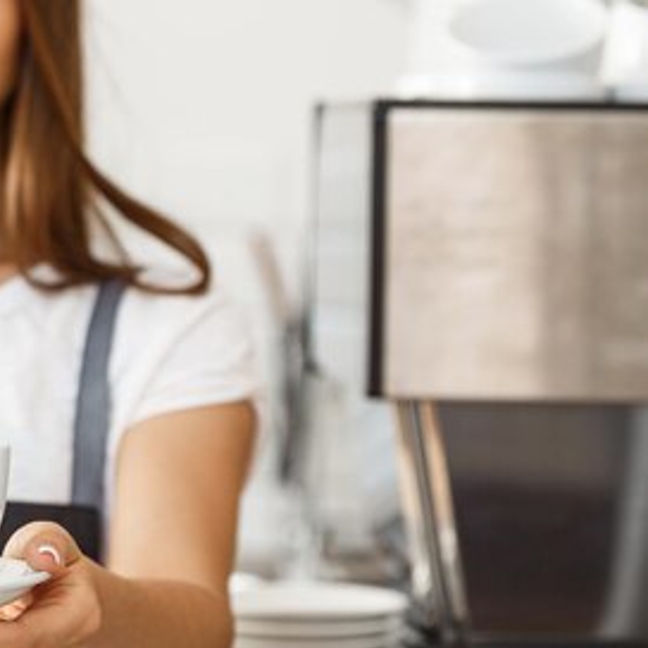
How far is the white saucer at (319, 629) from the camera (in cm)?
236.2
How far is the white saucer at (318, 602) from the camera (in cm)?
242.4
